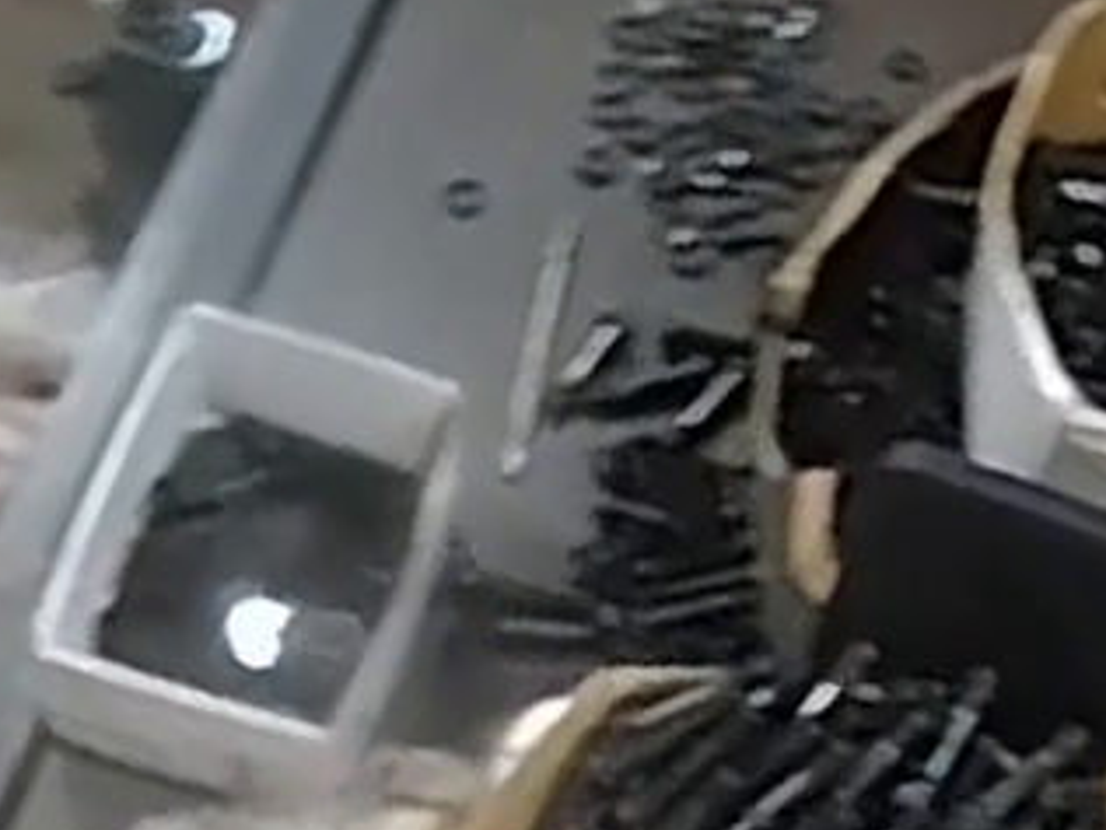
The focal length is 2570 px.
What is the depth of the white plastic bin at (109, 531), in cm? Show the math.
Edge pixels: (331, 338), (173, 783)
Physical size ≈ 13.4 cm
Apparent size = √((331 - 173)² + (783 - 338)²) = 472 px
Distance = focal length × physical size / apparent size = 2570 × 13.4 / 472 = 73.0 cm
